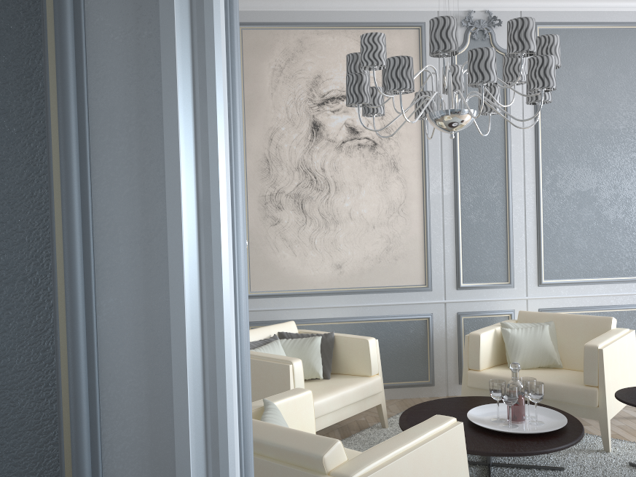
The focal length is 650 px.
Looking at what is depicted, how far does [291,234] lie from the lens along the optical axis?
14.3 ft

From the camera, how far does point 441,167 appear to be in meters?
4.46

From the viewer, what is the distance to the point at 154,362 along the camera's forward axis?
0.71 m

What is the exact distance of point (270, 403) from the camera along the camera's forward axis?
245 centimetres

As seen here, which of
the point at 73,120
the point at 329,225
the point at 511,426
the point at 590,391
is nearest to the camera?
the point at 73,120

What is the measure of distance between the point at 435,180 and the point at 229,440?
12.7 feet

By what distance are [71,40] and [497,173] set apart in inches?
162

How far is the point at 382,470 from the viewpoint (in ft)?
6.16

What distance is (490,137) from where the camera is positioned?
14.7ft

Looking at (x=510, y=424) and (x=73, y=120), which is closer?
(x=73, y=120)

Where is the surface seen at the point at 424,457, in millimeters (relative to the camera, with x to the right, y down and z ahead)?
(337, 695, 2054)

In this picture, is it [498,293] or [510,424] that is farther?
[498,293]

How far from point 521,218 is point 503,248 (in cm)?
25

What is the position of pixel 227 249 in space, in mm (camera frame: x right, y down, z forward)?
(-102, 12, 732)

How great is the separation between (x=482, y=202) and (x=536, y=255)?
54 cm

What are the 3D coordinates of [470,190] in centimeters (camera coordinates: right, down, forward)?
(106, -33, 448)

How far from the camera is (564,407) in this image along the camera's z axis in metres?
3.50

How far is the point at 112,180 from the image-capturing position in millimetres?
698

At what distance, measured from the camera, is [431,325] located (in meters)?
4.47

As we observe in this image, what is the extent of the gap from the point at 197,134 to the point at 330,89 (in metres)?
3.75

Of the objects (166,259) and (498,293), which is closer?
(166,259)

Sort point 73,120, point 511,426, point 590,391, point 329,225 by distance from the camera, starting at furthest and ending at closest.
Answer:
point 329,225
point 590,391
point 511,426
point 73,120

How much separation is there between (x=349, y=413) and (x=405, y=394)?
1.01 meters
